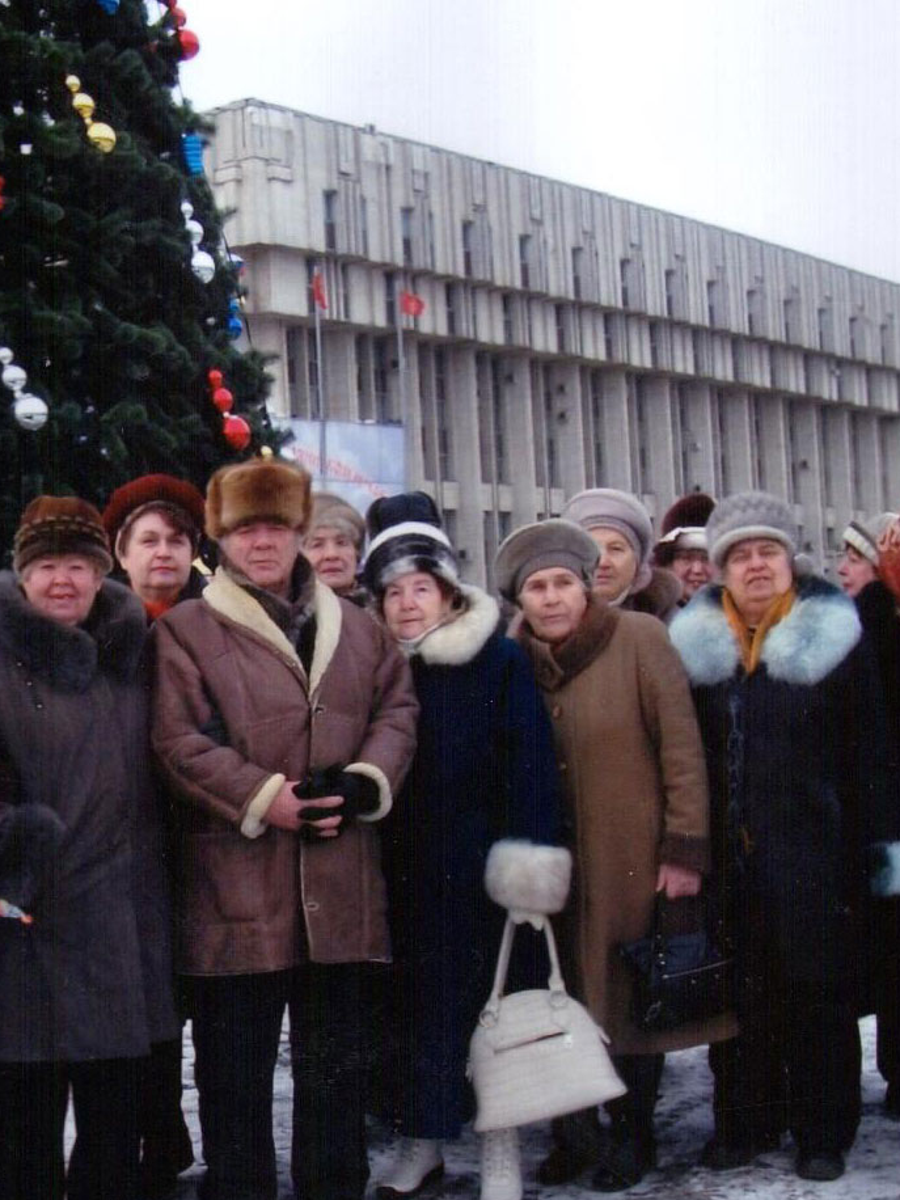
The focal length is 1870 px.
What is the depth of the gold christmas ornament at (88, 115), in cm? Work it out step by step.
Endpoints: (64, 79), (113, 151)
True span ≈ 32.6 cm
Apparent span = √((113 − 64)² + (151 − 79)²) = 87 px
Distance from the camera = focal length × true span ÷ apparent span = 1870 × 32.6 ÷ 87 = 700.7 cm
